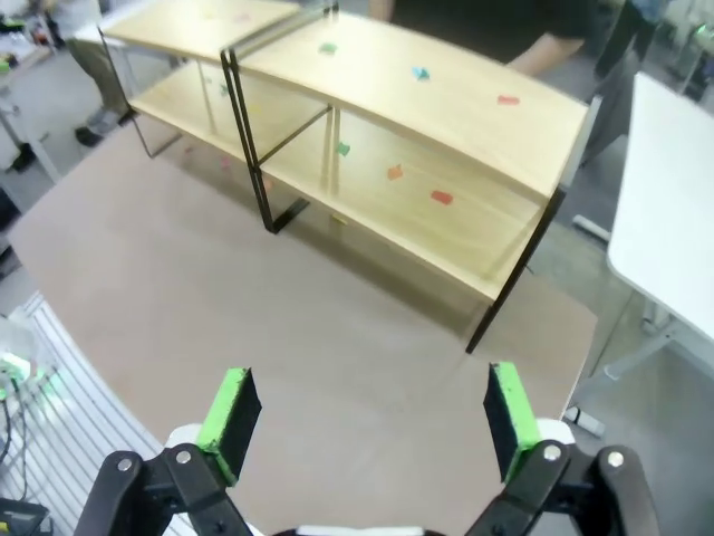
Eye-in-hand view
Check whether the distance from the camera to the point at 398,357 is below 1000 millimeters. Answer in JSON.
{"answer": true}

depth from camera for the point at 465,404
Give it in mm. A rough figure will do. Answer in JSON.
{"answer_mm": 555}

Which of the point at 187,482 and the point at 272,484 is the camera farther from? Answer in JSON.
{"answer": "point at 272,484"}

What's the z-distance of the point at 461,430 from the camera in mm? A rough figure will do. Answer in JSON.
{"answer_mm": 535}

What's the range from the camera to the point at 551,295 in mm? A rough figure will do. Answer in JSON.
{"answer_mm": 648}

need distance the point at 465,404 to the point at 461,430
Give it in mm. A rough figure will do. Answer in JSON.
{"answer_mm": 39}

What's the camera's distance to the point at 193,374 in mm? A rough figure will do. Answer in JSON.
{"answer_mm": 580}

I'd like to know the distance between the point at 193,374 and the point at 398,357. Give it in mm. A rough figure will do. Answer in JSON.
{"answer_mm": 319}

